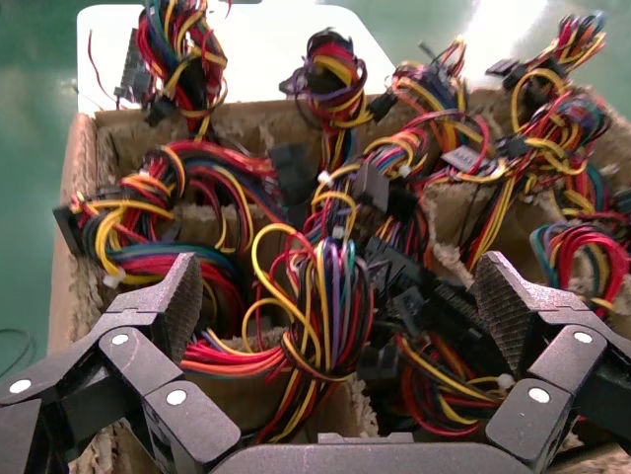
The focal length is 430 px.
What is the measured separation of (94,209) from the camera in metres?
0.182

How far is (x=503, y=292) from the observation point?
0.130 metres

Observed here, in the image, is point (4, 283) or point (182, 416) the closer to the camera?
point (182, 416)

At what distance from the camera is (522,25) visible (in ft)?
8.657

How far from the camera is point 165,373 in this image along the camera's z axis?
8.6cm

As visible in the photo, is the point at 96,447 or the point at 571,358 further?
the point at 96,447

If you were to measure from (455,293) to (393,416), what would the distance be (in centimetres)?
7.7

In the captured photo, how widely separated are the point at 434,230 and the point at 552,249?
7.0 cm

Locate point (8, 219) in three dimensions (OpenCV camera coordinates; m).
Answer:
(-0.922, -0.052, 1.262)

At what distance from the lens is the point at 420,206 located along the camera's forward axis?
0.273 m

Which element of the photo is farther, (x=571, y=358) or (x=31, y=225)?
(x=31, y=225)

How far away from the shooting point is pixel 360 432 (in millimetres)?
194

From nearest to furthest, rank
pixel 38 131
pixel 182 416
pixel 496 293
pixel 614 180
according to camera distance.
pixel 182 416
pixel 496 293
pixel 614 180
pixel 38 131

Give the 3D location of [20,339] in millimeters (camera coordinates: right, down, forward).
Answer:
(-753, 260, 1070)

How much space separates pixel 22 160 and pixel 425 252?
155.9 cm

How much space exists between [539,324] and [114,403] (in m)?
0.105

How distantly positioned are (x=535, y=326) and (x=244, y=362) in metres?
0.126

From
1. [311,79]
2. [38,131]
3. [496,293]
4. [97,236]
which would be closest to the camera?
[496,293]

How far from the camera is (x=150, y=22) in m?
0.218

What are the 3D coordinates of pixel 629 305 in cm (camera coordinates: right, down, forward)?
(18.7, 4.1, 25.7)

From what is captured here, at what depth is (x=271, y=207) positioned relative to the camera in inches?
10.06

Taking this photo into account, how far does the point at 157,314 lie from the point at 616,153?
37.2 centimetres

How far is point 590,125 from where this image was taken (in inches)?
10.27
